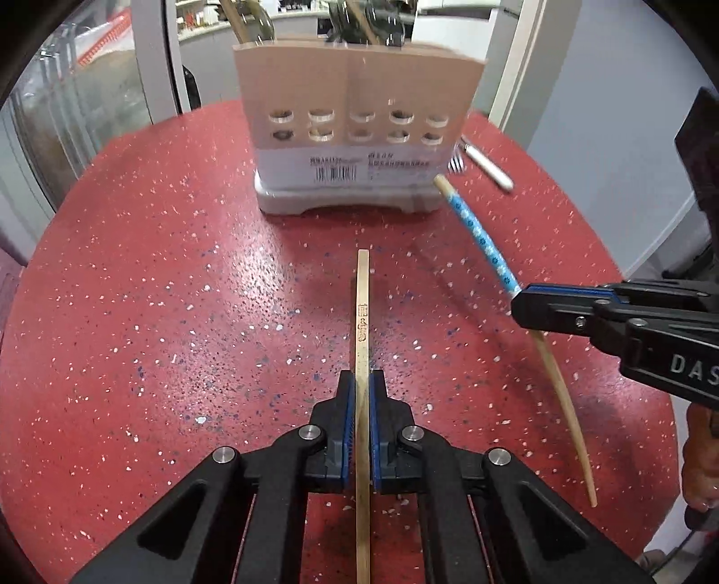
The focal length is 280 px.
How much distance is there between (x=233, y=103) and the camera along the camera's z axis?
36.7 cm

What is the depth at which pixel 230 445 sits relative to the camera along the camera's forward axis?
0.401ft

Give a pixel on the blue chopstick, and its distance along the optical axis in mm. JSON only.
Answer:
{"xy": [483, 242], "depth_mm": 140}

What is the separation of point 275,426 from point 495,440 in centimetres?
12.4

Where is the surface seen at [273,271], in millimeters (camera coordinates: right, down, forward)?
(-60, -24, 180)

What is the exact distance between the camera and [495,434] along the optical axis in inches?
5.38

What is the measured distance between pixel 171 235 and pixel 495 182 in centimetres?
33.5

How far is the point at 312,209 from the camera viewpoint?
0.214 meters

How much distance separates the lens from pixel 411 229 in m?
0.211

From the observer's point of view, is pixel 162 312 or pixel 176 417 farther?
pixel 162 312

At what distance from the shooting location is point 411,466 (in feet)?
0.235

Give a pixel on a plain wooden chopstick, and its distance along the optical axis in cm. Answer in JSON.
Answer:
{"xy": [361, 309], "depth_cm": 15.3}

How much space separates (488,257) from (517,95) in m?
0.434

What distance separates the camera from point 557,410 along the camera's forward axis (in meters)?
0.144

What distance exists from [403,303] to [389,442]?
108 mm

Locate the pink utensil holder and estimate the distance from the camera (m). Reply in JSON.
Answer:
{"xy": [351, 107], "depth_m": 0.135}

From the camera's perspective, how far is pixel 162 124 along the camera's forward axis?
34.3 cm

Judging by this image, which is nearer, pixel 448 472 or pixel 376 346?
pixel 448 472

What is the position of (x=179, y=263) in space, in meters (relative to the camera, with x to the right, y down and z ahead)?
(-0.141, -0.033, 0.178)

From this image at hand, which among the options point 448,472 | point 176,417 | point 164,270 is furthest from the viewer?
point 164,270
